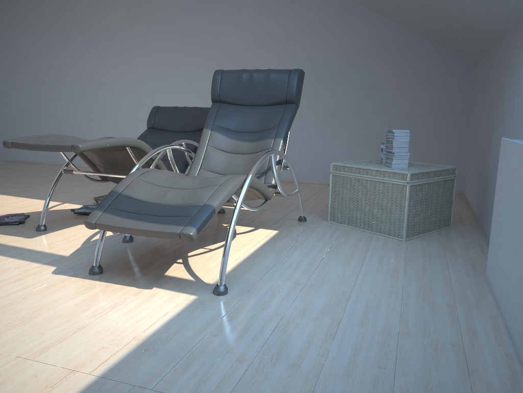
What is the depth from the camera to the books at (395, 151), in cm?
356.4
